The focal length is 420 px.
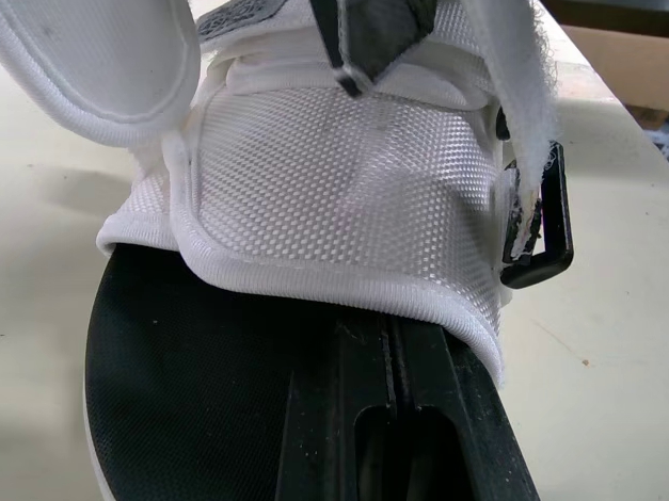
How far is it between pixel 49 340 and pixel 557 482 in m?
0.15

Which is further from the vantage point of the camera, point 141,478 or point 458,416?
point 141,478

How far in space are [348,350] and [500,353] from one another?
0.03m

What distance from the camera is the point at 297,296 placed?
0.236 ft

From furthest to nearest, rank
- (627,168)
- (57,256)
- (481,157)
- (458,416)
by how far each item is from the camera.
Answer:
(627,168), (57,256), (481,157), (458,416)

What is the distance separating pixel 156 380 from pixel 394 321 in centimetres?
5.5

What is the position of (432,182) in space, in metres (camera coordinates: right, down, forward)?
(0.020, -0.014, 0.084)

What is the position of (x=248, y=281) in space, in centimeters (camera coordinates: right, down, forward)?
(-1.5, 0.6, 7.5)

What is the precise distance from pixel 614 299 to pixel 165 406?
0.515 ft

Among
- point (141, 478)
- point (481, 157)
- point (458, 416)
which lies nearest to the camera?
point (458, 416)

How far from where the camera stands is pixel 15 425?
0.373 ft

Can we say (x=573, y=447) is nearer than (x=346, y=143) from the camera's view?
No

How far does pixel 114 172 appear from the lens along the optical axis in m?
0.20

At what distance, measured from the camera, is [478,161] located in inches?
3.83

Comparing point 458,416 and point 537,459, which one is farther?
point 537,459

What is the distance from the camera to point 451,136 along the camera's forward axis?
95mm

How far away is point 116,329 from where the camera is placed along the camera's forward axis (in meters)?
0.10

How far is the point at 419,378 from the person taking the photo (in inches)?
2.38

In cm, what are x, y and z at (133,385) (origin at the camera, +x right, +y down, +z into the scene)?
(-4.3, 2.9, 8.9)

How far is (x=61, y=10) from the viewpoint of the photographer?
0.07 meters

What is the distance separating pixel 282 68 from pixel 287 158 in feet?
0.09

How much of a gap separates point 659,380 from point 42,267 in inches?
8.54

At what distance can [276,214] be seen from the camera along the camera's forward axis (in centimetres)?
7.8
